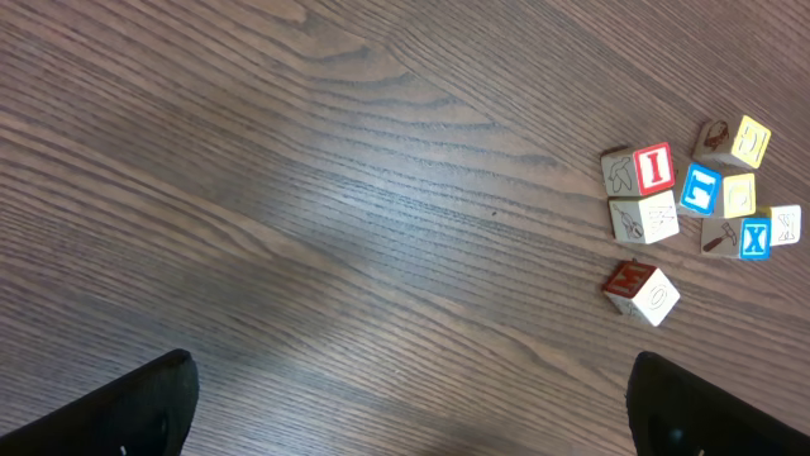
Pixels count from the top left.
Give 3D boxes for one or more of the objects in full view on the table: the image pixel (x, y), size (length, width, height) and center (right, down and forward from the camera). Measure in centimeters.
- wooden alphabet block: [649, 170], [3.3, 3.1, 3.1], [15.9, -4.0, 28.4] cm
- wooden alphabet block: [651, 219], [3.2, 3.1, 3.1], [16.6, -0.9, 28.8] cm
- wooden alphabet block: [644, 293], [3.5, 3.5, 3.1], [16.3, 4.6, 29.1] cm

